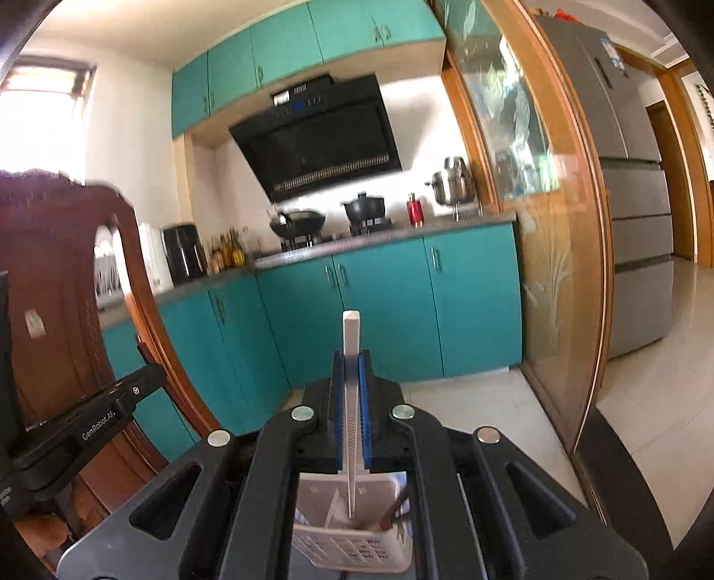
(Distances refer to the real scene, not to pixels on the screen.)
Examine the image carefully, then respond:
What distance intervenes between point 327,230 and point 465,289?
3.072 feet

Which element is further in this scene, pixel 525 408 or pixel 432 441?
pixel 525 408

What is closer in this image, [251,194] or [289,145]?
[289,145]

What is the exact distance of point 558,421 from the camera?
2.425 feet

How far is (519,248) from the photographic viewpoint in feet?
3.600

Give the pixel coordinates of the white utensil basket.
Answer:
(357,546)

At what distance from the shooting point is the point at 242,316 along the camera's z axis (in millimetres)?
1204

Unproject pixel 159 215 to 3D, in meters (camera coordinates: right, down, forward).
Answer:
(-1.134, -0.440, 1.272)

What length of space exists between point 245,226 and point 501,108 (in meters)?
1.751

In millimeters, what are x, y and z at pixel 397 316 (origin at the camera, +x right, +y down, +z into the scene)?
(206, 120, 1266)

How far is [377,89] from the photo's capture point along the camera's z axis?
1.158 metres

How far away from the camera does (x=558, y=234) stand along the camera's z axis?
0.714m

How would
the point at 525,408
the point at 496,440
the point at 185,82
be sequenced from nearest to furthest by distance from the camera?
1. the point at 496,440
2. the point at 525,408
3. the point at 185,82

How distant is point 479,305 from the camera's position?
3.858 ft

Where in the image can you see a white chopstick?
[350, 383]

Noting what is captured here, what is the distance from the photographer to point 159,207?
1271mm

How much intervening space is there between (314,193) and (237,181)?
64.1cm

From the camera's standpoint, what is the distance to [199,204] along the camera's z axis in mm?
1569

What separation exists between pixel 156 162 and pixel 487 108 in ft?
6.177
